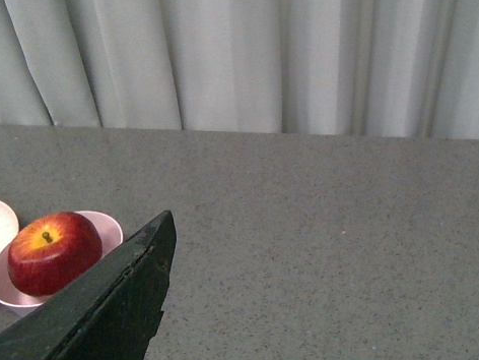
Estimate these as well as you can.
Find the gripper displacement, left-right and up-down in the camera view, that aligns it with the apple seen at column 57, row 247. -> Left: 9.2 inches and down: 8.2 inches
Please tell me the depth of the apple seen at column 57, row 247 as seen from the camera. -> 14.6 inches
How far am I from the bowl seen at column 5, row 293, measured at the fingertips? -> 16.8 inches
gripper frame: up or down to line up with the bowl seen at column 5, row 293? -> Down
